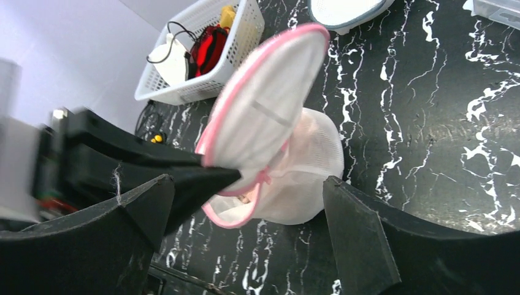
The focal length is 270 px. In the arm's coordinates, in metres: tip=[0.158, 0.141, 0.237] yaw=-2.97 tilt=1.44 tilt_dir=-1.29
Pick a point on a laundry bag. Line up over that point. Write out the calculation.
Laundry bag: pixel (270, 138)
Where the gripper would land: (379, 241)
Gap right in the picture ≈ -0.014 m
Gap up in the picture ≈ 0.054 m
Picture right, in the arm's axes = (cos(yaw), sin(yaw)) = (cos(-2.97), sin(-2.97)) = (-0.985, -0.171)
Picture up, in the arm's axes = (-sin(yaw), cos(yaw)) = (0.171, -0.985)
Move = gap right × picture right + gap up × picture up = -0.014 × (-0.985, -0.171) + 0.054 × (0.171, -0.985) = (0.023, -0.051) m
New position = tip + move = (0.158, 0.141) + (0.023, -0.051) = (0.181, 0.090) m
Distance to move = √(0.023² + (-0.051)²) = 0.056 m
Lined up to begin with (within 0.02 m)? 0.056 ≥ 0.02, so no
